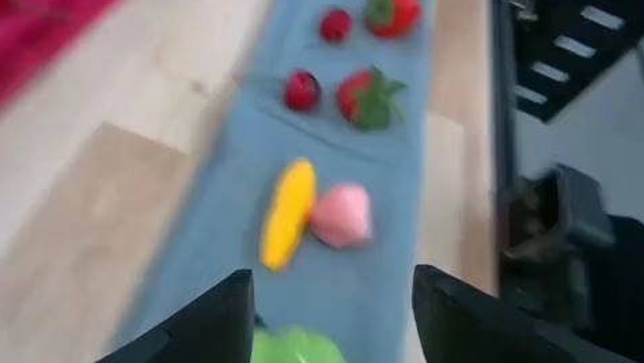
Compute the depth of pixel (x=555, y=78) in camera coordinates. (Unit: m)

approx. 0.643 metres

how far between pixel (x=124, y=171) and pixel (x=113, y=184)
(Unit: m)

approx. 0.009 metres

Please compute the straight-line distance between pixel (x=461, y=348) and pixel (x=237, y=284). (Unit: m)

approx. 0.046 metres

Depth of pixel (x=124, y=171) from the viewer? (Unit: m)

approx. 0.212 metres

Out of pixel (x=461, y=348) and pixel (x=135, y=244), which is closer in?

pixel (x=461, y=348)

